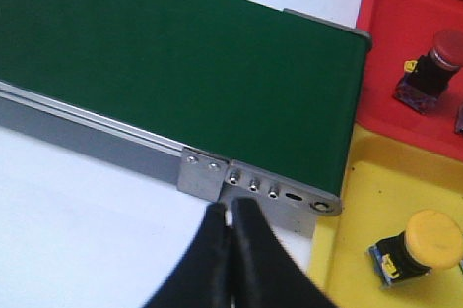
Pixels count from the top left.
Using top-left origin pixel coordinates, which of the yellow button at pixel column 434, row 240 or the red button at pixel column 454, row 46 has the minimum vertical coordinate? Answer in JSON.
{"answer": "the red button"}
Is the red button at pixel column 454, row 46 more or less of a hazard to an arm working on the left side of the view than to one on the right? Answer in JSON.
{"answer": "less"}
